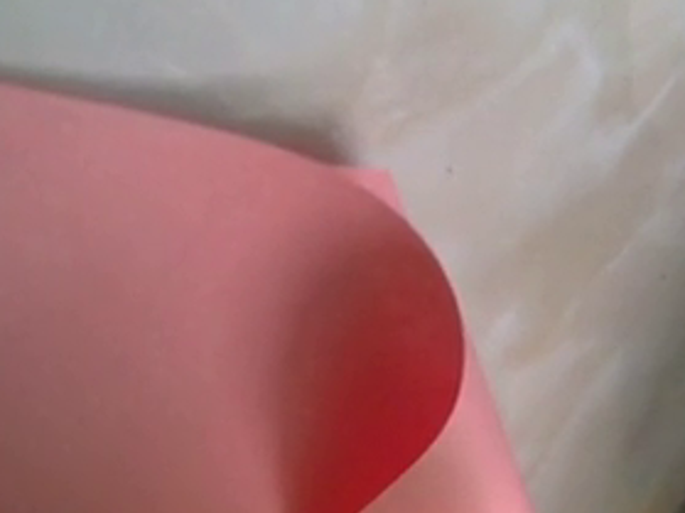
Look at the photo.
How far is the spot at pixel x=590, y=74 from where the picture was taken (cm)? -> Approximately 9cm
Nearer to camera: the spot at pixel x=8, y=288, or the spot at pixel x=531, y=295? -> The spot at pixel x=8, y=288
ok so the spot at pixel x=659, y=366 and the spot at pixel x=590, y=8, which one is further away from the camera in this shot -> The spot at pixel x=659, y=366
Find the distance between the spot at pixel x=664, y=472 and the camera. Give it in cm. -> Approximately 14cm
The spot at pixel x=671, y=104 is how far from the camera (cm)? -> Approximately 10cm
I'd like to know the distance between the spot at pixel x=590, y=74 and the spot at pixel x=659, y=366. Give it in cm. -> Approximately 5cm
